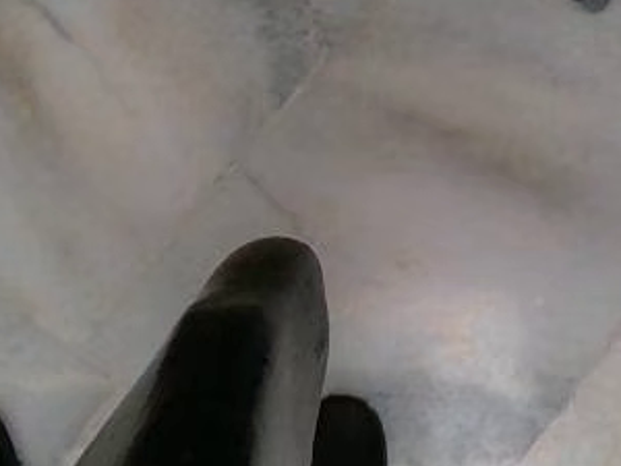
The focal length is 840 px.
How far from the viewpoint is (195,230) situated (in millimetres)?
677

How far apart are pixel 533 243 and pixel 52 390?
39.2 centimetres

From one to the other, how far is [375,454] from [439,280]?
0.462ft

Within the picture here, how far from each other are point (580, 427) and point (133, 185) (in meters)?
0.401

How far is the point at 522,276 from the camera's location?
648 mm

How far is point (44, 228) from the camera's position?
69.0 centimetres

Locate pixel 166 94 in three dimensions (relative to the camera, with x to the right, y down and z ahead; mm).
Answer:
(-116, -114, 695)

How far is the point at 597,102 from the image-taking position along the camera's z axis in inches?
26.05

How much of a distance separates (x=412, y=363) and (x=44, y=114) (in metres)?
0.361

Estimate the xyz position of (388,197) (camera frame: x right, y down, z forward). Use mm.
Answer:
(63, -28, 666)

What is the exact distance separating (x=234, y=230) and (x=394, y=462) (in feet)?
0.718

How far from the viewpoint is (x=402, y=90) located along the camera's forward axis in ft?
2.217

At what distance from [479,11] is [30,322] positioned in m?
0.439

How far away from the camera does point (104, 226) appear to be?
2.248 feet

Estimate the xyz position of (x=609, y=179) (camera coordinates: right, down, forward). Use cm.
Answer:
(24.2, -4.3, 65.3)

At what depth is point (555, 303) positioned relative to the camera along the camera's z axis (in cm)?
64.3

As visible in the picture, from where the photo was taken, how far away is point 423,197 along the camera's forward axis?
2.175 feet

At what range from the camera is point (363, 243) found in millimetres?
663
